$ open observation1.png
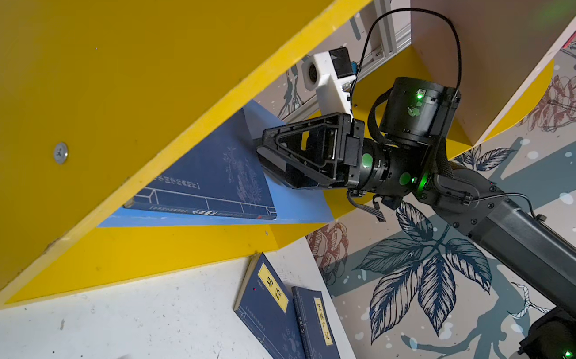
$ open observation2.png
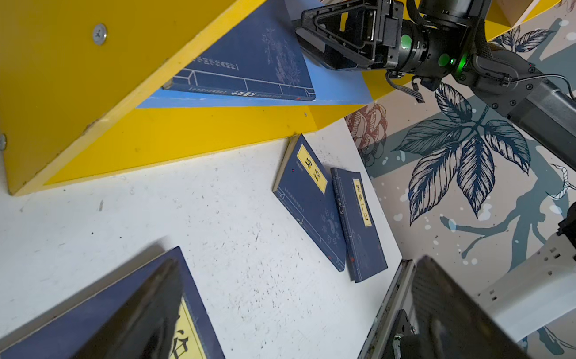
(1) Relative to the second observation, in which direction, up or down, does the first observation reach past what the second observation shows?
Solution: up
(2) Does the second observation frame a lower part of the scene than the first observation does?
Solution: yes
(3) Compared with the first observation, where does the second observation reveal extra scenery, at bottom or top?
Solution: bottom
